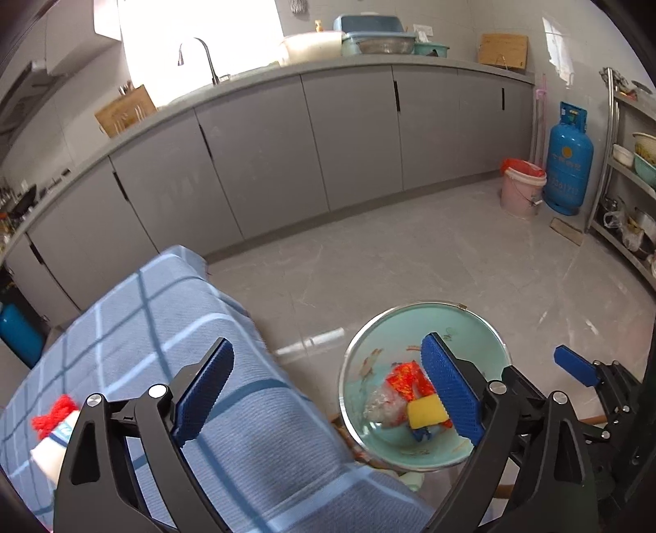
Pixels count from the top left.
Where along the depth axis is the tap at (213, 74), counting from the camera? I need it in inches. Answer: 37.5in
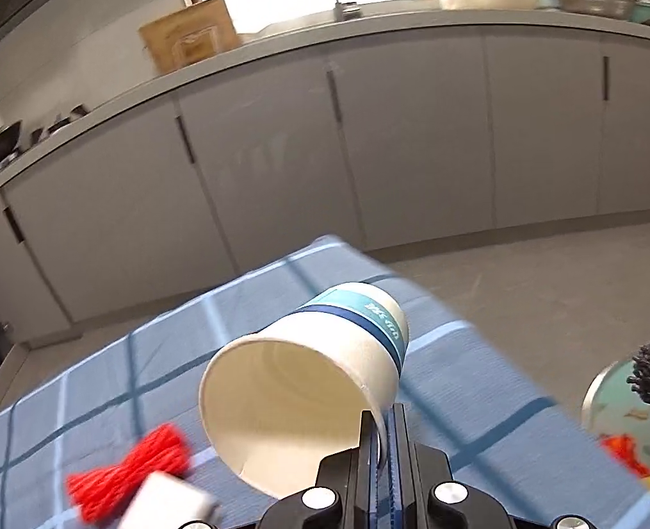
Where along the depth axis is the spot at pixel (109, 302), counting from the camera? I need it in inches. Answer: 54.2in
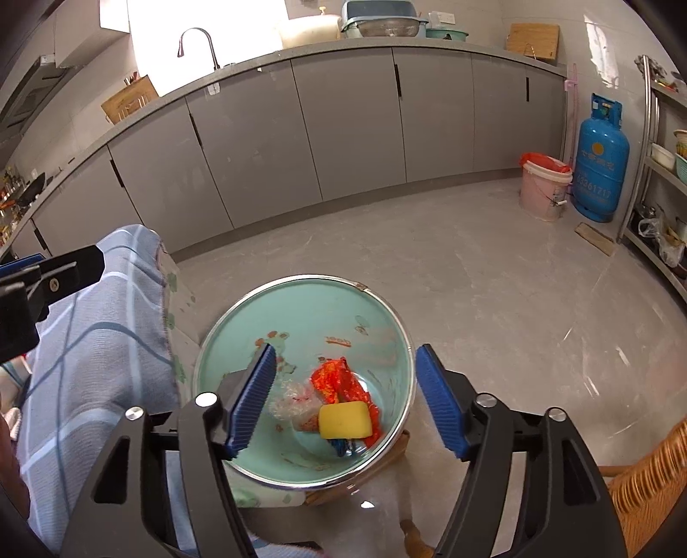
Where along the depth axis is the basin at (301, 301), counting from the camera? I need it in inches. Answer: 12.4in
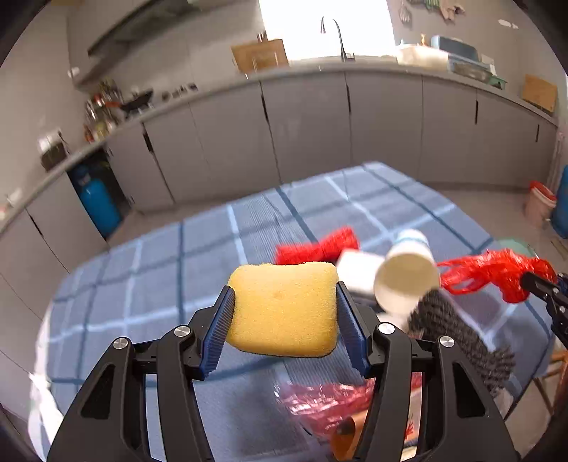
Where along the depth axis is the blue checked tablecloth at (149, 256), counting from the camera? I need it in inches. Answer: 14.3in
